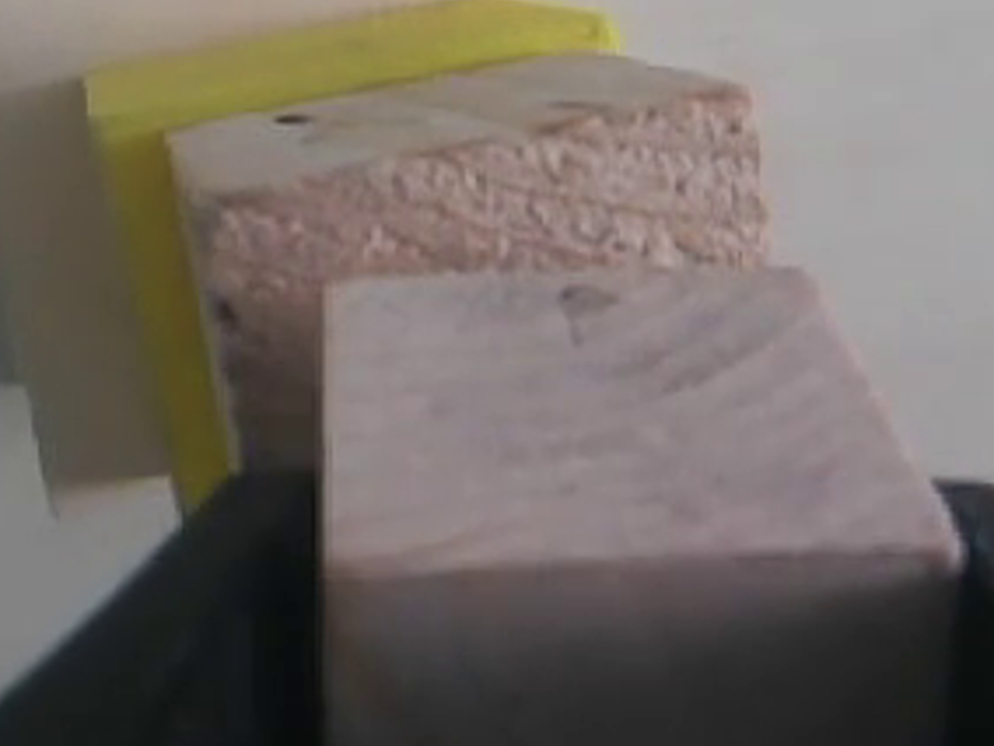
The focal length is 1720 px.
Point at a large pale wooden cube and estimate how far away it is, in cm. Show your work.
Location: (638, 548)
Edges: (327, 667), (943, 667)
Span in the image = 943 - 327 = 616 px
True span ≈ 3.6 cm
Distance from the camera = focal length · true span / span in the image = 1720 · 3.6 / 616 = 10.1 cm
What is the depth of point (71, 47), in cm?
23.9
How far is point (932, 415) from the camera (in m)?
0.378
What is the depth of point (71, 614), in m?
0.327
